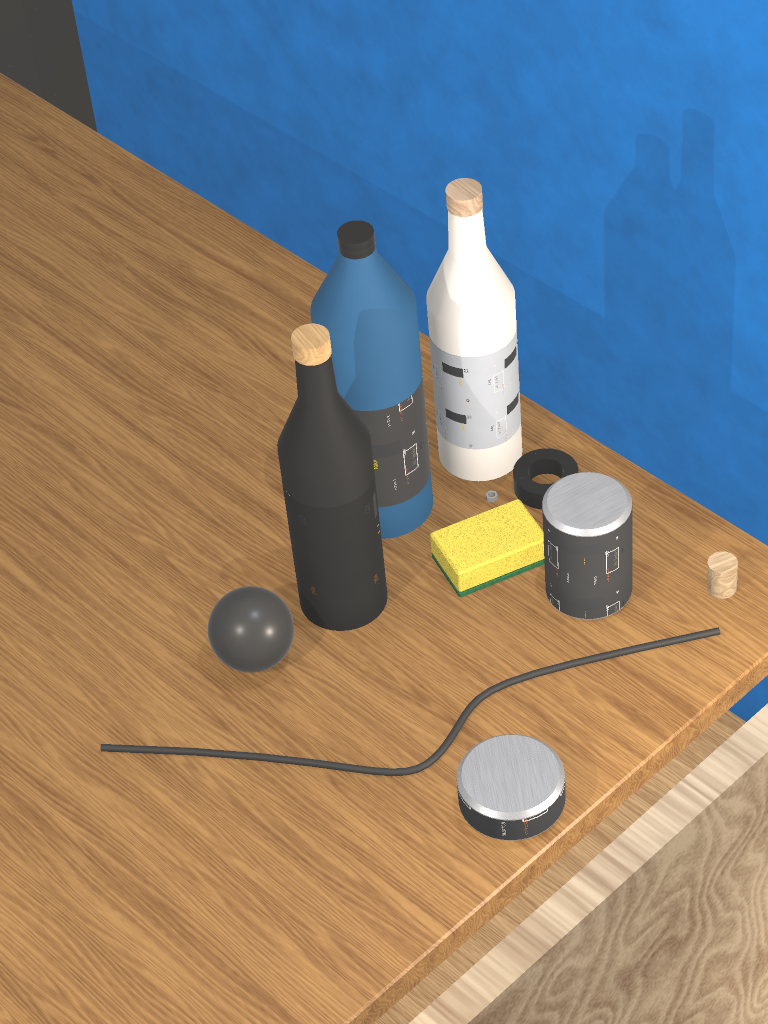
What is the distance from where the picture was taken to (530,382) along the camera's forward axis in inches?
111.69

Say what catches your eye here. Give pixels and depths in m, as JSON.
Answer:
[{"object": "cylinder", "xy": [722, 575], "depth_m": 2.042}, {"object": "bottle", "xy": [380, 372], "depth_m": 2.002}]

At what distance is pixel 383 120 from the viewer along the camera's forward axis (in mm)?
2759

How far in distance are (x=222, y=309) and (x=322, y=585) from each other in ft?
1.45

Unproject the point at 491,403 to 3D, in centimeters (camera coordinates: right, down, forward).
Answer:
(9.4, -9.5, 211.7)

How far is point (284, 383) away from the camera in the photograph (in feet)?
7.52

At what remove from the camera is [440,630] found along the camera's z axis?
2.06 metres

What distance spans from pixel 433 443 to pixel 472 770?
41.0 centimetres

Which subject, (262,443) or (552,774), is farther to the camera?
(262,443)

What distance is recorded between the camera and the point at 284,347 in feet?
7.64

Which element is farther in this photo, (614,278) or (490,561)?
(614,278)

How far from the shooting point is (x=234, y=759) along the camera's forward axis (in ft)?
6.50

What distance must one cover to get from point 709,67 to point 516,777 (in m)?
0.77

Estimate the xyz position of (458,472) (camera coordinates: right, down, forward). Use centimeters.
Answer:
(6.7, -3.5, 218.3)

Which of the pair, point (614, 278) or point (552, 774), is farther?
point (614, 278)

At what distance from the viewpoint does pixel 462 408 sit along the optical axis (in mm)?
2122

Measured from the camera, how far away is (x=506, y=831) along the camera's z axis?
1889mm

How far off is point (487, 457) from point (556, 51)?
51.8 cm
